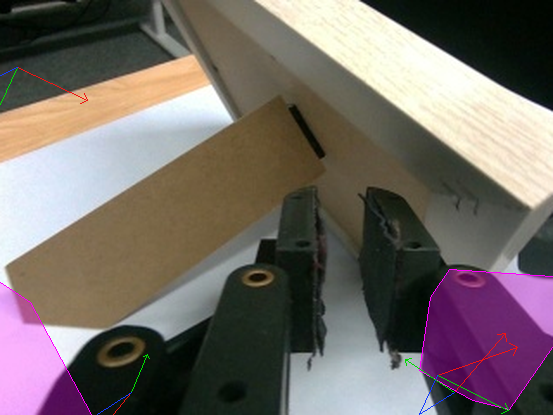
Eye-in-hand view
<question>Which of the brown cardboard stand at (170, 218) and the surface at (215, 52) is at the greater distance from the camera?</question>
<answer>the surface at (215, 52)</answer>
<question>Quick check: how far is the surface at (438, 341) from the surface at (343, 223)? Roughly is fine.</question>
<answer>19 centimeters</answer>
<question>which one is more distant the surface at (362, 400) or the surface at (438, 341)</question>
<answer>the surface at (362, 400)</answer>
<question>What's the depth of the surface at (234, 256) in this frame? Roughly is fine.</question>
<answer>27 centimeters</answer>
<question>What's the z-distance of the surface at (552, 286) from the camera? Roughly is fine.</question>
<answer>27 centimeters</answer>
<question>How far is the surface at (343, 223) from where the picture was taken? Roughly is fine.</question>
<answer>26 centimeters</answer>
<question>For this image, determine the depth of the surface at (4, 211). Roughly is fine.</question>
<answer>28 centimeters</answer>
